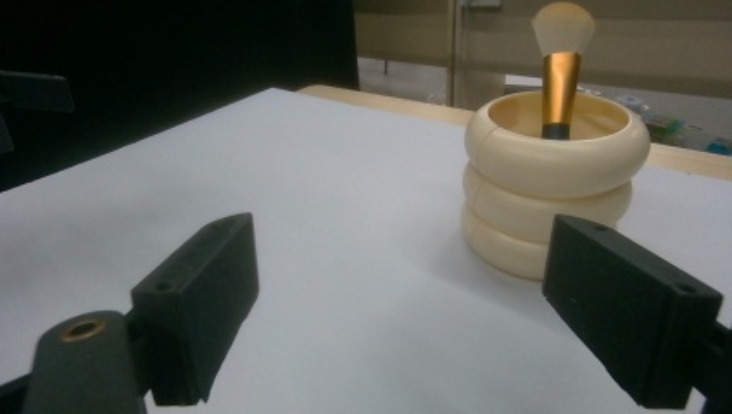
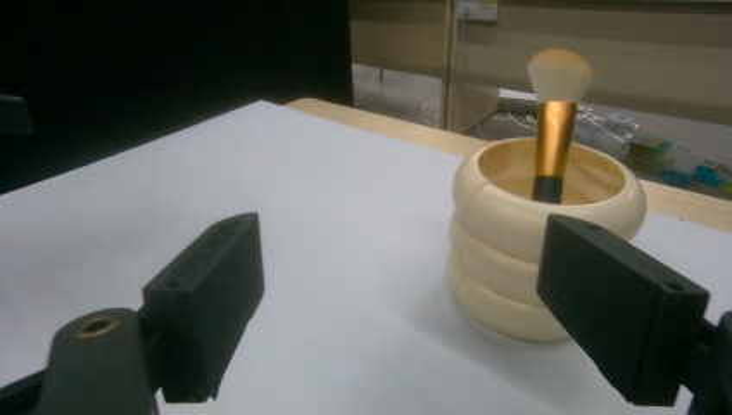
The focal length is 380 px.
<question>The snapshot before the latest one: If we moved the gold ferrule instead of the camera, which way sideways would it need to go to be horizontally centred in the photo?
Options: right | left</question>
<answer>left</answer>
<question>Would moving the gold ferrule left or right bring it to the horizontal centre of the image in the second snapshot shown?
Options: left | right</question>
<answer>left</answer>
